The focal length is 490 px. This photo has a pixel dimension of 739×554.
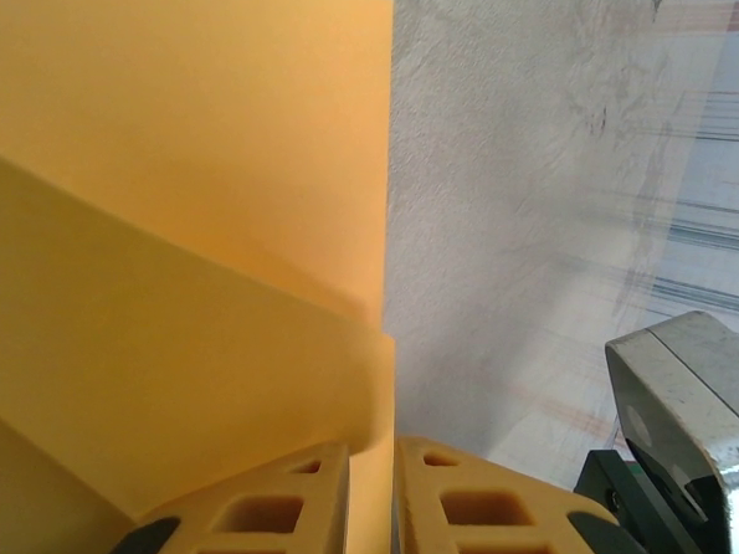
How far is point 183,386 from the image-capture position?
0.210 ft

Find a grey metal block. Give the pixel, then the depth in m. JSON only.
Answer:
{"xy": [691, 408], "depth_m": 0.092}

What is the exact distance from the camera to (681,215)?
54.9 cm

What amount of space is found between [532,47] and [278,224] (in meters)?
0.101

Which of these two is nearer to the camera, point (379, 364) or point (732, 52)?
point (379, 364)

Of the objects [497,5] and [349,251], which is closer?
[349,251]

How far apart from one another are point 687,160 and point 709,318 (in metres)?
0.473

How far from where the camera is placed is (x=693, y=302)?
1.854 ft

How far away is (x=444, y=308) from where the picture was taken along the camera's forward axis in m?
0.134

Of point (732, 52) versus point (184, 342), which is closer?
point (184, 342)

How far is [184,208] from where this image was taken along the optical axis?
0.060m

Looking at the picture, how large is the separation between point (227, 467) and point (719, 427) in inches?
3.38

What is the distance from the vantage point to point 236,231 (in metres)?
0.067

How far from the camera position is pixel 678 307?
1.891 ft

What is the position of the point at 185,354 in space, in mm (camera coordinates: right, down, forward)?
(-24, 10, 63)

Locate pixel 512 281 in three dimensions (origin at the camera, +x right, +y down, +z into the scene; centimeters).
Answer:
(5.0, 0.2, 17.2)

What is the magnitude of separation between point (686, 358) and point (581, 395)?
0.281 meters

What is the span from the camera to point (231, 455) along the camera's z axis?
73mm
